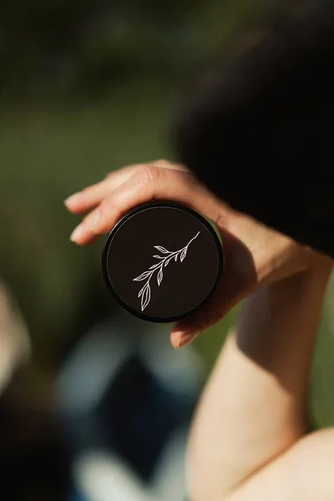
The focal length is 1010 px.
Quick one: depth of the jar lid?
about 57.7 centimeters
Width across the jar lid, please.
about 6.9 centimeters
